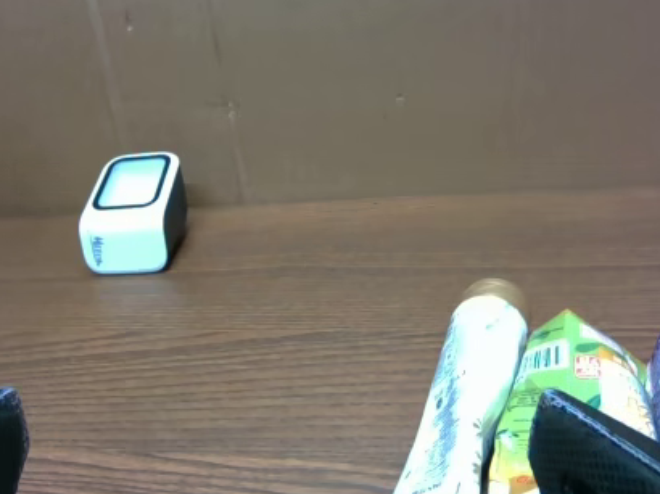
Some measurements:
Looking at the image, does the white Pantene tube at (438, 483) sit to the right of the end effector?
Yes.
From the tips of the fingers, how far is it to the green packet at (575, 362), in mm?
243
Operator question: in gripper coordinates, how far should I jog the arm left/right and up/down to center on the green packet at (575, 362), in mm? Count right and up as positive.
(158, -109)
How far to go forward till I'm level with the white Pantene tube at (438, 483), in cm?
9.2
